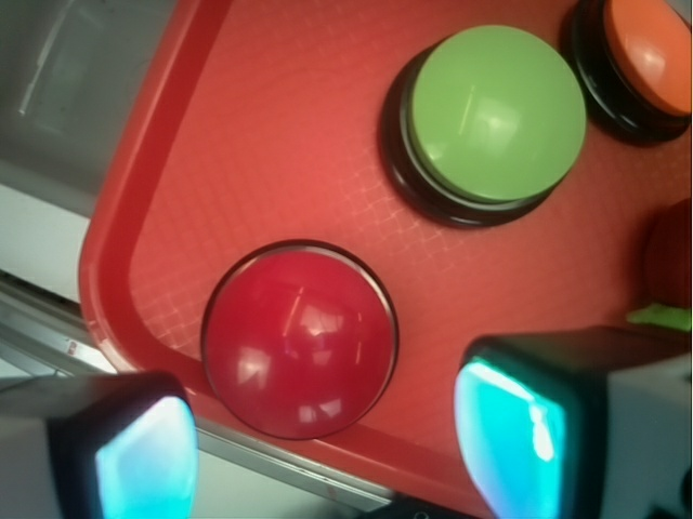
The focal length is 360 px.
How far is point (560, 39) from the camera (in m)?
0.164
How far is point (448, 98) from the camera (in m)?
0.131
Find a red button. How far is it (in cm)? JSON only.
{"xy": [299, 340], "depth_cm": 12.9}
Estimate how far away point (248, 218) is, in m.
0.166
